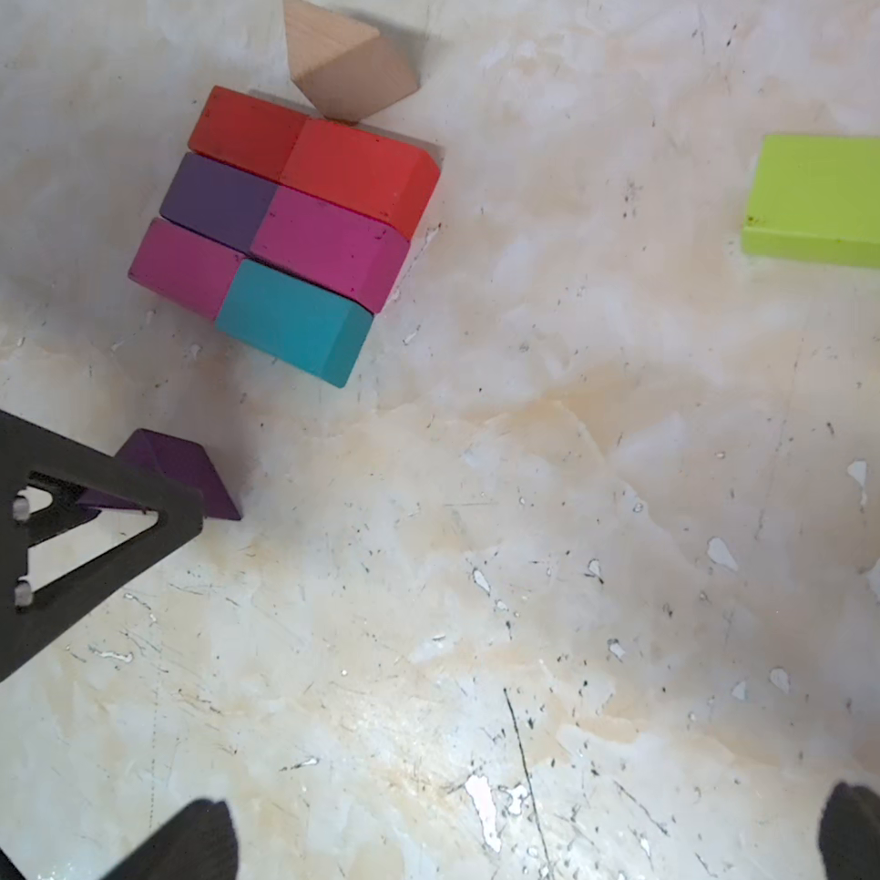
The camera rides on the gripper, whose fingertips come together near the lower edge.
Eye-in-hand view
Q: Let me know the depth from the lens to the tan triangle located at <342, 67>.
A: Depth: 24 centimetres.
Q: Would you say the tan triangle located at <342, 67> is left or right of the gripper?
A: Left.
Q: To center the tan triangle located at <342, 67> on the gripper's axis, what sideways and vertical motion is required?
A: Go 7 centimetres left and 11 centimetres up.
